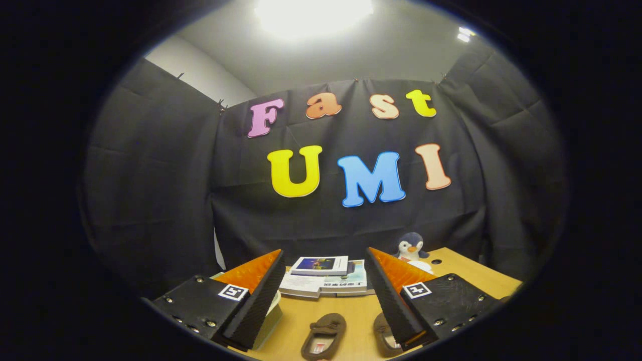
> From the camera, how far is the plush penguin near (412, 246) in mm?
It's 526 millimeters away.
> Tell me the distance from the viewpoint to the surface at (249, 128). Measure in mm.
About 1014 millimeters from the camera.
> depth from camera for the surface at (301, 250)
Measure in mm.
873 millimeters or so.
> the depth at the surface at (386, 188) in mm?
The depth is 840 millimeters.
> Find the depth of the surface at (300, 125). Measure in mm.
Somewhere near 965 millimeters.
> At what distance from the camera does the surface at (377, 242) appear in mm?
It's roughly 816 millimeters from the lens.
